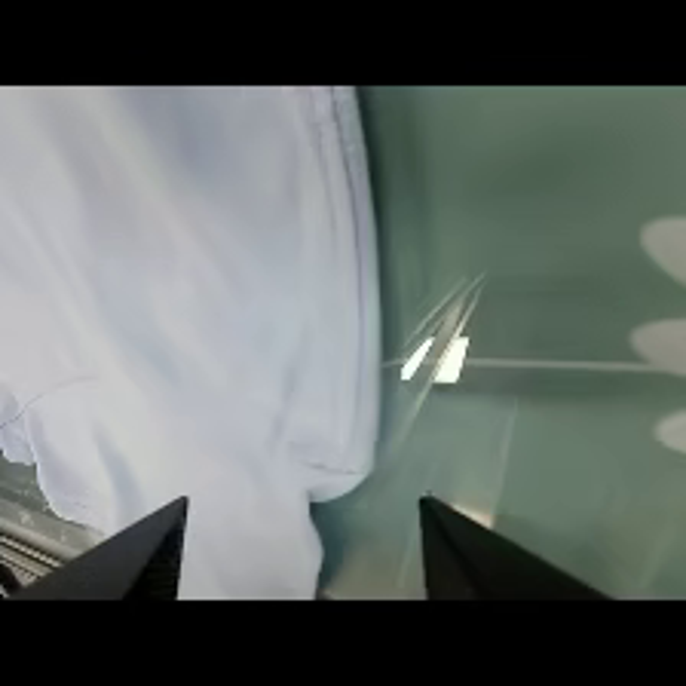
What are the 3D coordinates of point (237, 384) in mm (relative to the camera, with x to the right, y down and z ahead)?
(-21, 1, 246)

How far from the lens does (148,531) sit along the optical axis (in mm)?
165

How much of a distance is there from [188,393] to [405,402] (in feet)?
0.33

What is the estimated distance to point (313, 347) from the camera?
209 millimetres

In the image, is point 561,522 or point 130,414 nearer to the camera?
point 561,522

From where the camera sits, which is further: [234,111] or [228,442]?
[228,442]

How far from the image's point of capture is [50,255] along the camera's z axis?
0.891 feet

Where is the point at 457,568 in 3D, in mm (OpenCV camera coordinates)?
(37, 44, 164)

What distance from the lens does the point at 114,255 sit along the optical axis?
0.799ft

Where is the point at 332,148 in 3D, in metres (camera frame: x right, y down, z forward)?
(0.008, -0.053, 0.159)

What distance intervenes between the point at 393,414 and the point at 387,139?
0.283 feet

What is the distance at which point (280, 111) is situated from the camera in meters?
0.16

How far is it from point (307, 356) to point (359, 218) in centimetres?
5.7

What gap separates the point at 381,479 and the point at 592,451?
78mm

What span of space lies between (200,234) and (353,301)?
5.3 centimetres

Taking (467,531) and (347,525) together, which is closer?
(467,531)

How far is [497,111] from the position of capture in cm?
13.1

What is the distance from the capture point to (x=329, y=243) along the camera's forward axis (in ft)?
0.59

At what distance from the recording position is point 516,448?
188 millimetres

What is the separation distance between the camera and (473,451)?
0.20 metres

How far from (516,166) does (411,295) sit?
0.150 feet
